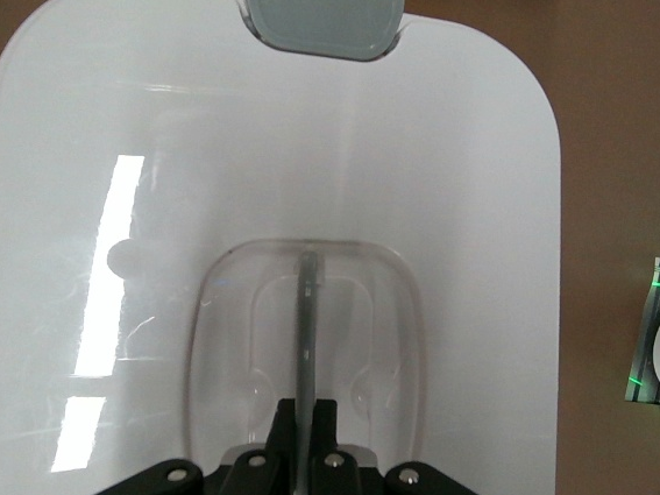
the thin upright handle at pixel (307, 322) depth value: 16.8 cm.
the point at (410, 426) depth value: 19.4 cm.
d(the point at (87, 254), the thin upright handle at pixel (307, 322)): 8.9 cm.
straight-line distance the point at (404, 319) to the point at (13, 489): 15.8 cm.
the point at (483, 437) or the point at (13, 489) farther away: The point at (483, 437).
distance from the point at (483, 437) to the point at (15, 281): 19.5 cm.
